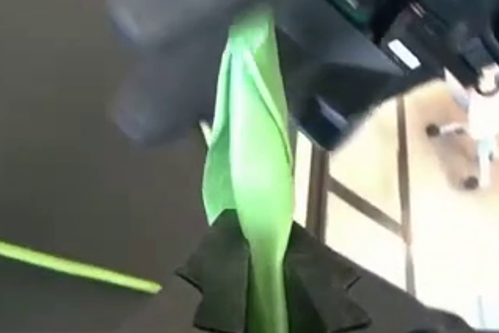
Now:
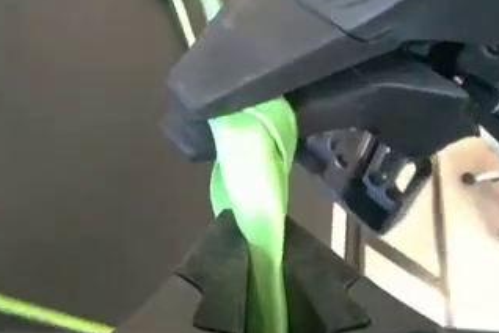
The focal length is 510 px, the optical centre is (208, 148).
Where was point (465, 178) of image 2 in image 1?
[430, 130]
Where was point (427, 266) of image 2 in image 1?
[390, 213]
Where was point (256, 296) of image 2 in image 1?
on the gripper
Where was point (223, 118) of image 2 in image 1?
moved
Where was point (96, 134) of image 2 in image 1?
[58, 67]
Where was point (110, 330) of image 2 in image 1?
[76, 265]
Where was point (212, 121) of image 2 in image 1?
moved
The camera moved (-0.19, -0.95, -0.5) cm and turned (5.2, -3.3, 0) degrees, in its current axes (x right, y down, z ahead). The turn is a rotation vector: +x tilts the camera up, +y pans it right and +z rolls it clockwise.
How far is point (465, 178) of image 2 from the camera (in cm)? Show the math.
Match in image 1: (430, 130)
Lens distortion: small
Corrected for the turn = (430, 130) rotated by (-5.2, 3.3, 0) degrees = (466, 176)
Parallax in y = 176 - 178 = -2 px, too small to triangulate
Depth ≈ 235.7 cm
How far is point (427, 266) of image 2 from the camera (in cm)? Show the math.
Match in image 1: (390, 213)
Lens distortion: small
Corrected for the turn = (390, 213) rotated by (-5.2, 3.3, 0) degrees = (427, 263)
Parallax in y = 263 - 266 = -3 px, too small to triangulate
Depth ≈ 188.5 cm
